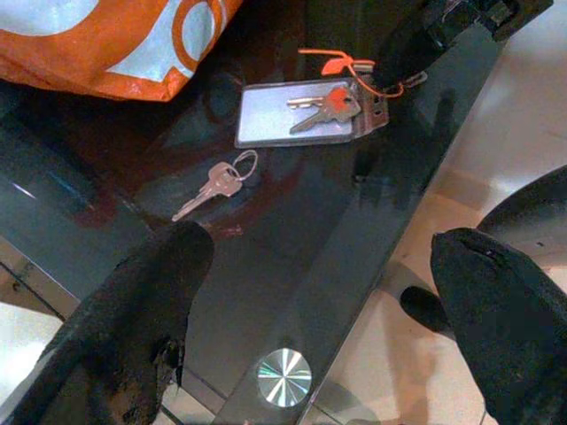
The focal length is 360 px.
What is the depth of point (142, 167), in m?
0.262
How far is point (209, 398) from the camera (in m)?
0.186
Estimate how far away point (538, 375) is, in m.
0.061
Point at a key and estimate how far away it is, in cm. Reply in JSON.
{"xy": [223, 183], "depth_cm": 23.9}
